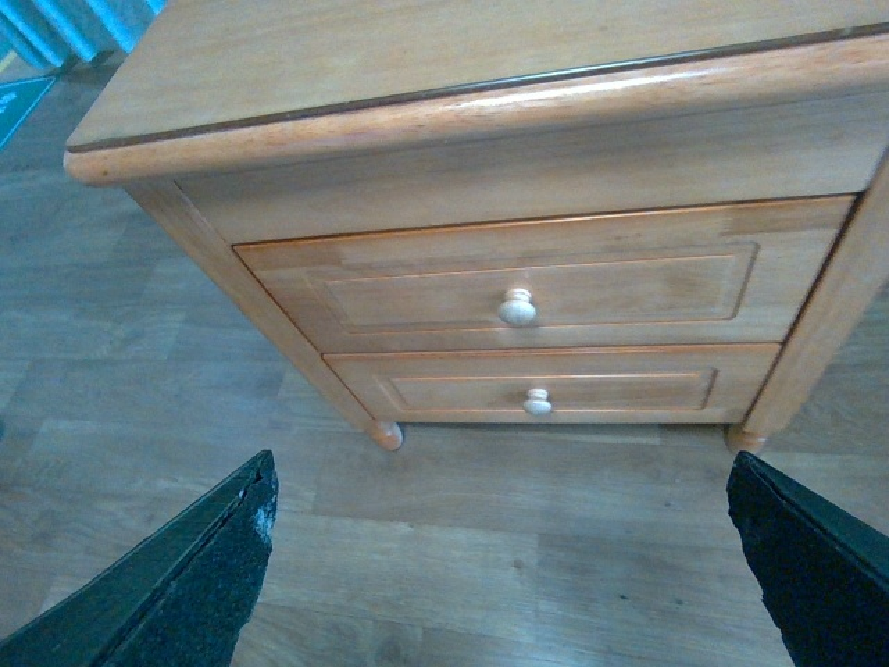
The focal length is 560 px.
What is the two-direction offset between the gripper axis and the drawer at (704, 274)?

The in-plane displacement from the gripper axis to the drawer at (704, 274) amounts to 15.2cm to the right and 6.6cm down.

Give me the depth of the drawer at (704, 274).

It's roughly 34.2cm from the lens.

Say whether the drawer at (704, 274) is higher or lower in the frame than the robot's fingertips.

In the frame, the drawer at (704, 274) appears higher than the robot's fingertips.

